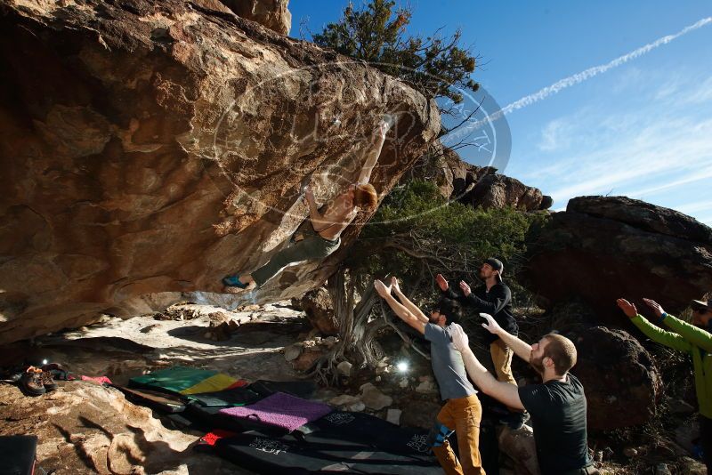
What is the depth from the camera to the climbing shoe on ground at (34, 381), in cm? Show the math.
Edge pixels: (32, 366), (32, 396)
Physical span across the line of sight ≈ 30.7 cm
Span in the image = 396 - 366 = 30 px
Focal length ≈ 410 px
Depth = focal length · physical span / span in the image = 410 · 30.7 / 30 = 419.6 cm
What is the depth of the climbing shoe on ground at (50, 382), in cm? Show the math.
Edge pixels: (44, 370), (52, 391)
Physical span across the line of sight ≈ 23.9 cm
Span in the image = √((52 - 44)² + (391 - 370)²) = 22 px
Depth = focal length · physical span / span in the image = 410 · 23.9 / 22 = 445.4 cm
